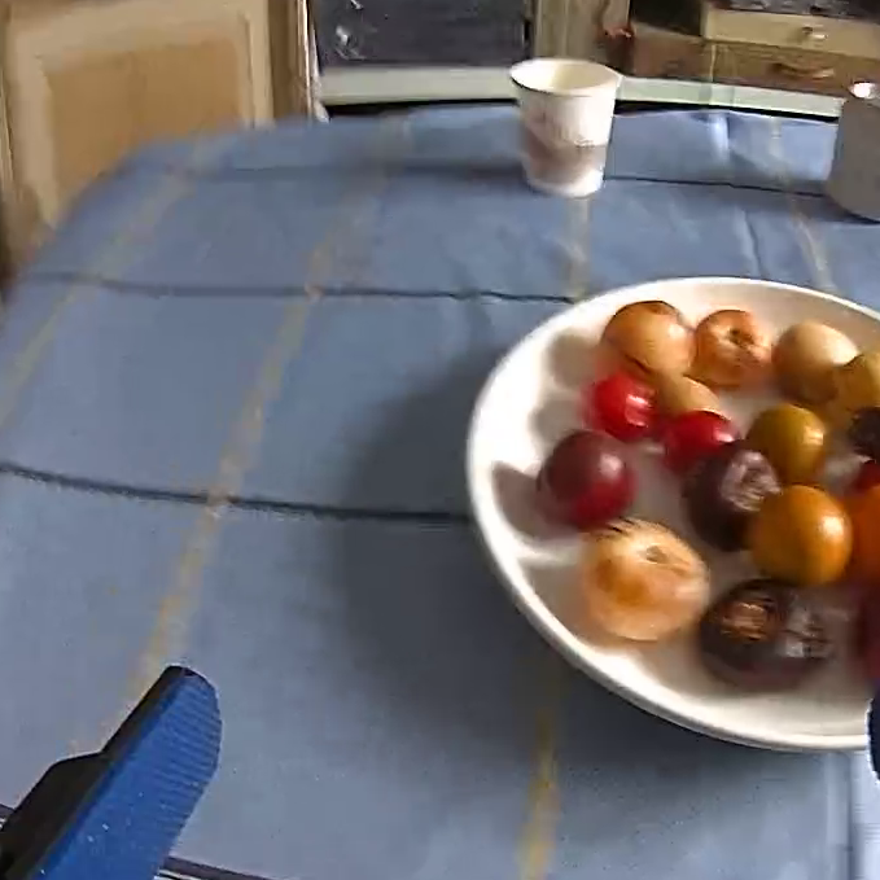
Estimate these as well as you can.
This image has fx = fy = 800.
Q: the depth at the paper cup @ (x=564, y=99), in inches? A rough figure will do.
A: Approximately 19 in
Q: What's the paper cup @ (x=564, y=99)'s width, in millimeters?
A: Approximately 60 mm
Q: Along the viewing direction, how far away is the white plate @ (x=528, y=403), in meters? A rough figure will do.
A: Approximately 0.35 m
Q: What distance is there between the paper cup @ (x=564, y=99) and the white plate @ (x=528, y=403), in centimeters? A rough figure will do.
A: Approximately 25 cm
